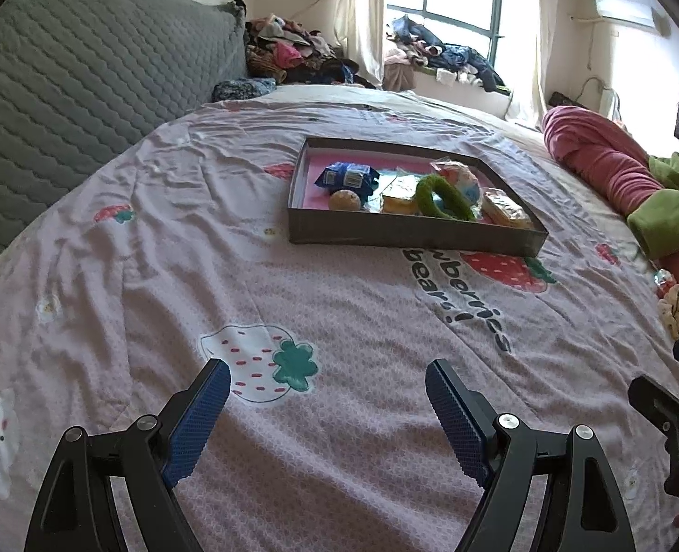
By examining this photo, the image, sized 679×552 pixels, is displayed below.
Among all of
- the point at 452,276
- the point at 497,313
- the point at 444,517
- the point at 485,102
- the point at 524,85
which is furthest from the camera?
the point at 485,102

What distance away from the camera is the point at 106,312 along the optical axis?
0.566 ft

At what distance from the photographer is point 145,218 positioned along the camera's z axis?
27.5 cm

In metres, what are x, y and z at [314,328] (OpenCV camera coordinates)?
(-0.017, 0.035, 0.193)

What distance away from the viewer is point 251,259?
0.243 meters

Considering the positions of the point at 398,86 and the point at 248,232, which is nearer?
the point at 248,232

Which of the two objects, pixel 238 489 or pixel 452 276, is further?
pixel 452 276

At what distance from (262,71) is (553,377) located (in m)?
1.835

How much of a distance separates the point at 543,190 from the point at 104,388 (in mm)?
703

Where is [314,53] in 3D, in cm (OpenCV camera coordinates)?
(-14.8, -145.5, 147.5)

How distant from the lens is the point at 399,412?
14.9 centimetres

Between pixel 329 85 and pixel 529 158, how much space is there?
3.926ft

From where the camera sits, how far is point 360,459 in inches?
4.95

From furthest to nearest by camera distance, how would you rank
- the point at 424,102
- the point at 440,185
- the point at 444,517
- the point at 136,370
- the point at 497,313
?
1. the point at 424,102
2. the point at 440,185
3. the point at 497,313
4. the point at 136,370
5. the point at 444,517

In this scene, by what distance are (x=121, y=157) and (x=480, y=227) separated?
611 mm

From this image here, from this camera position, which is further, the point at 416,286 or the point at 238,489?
the point at 416,286

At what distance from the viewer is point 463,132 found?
2.284 ft

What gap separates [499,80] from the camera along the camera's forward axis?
2.181 m

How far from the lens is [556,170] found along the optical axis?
0.647 metres

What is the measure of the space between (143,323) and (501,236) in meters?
0.345

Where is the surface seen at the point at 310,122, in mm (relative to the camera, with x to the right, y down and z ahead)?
(-62, -340, 574)

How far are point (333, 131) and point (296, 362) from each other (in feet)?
1.609

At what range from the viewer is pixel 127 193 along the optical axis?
1.048 ft
